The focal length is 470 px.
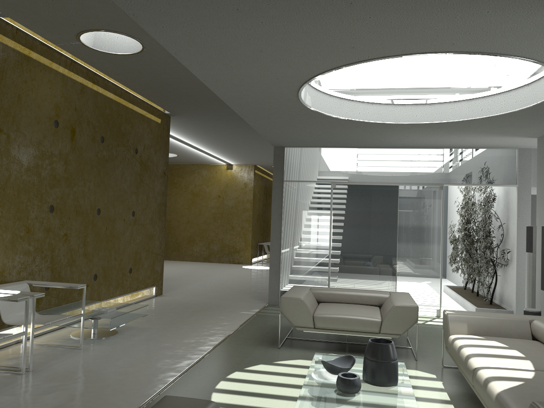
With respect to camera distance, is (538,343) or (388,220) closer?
(538,343)

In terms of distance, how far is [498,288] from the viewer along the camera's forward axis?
27.1 feet

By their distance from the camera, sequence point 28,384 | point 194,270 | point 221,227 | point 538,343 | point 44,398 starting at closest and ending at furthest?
point 44,398
point 28,384
point 538,343
point 194,270
point 221,227

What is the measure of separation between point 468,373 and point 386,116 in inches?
134

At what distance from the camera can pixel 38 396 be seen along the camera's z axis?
3572mm

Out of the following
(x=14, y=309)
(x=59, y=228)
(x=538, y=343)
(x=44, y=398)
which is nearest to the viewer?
(x=44, y=398)

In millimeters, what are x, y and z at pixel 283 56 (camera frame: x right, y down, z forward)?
(94, -1169, 3724)

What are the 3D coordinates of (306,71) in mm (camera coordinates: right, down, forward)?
(297, -1146, 4090)

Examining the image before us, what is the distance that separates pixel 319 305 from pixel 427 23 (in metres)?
3.55

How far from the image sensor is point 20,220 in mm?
5011

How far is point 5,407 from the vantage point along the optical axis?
3352 mm

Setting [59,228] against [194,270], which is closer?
[59,228]

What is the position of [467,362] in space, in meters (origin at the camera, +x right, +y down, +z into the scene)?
(1.48, 1.20, 3.58)

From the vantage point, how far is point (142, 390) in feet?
12.4

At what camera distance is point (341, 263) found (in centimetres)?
778

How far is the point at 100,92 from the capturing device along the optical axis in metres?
6.44

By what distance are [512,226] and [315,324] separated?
14.0 ft

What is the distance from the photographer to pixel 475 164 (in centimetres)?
749

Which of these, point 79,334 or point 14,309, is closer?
point 14,309

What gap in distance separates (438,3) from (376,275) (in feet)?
17.9

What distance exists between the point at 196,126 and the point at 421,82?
18.1 ft

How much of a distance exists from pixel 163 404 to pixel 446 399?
2.70m

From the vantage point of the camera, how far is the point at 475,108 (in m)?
5.53
